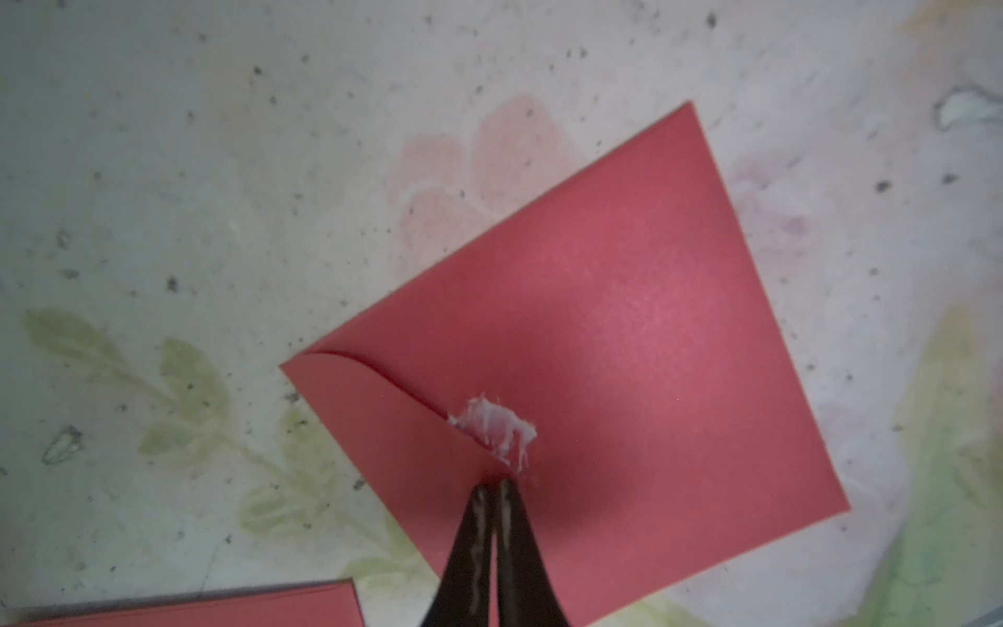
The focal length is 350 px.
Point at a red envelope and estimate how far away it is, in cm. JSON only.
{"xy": [597, 316], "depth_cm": 8.5}
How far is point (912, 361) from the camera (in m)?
0.088
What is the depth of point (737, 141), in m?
0.076
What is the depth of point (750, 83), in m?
0.074
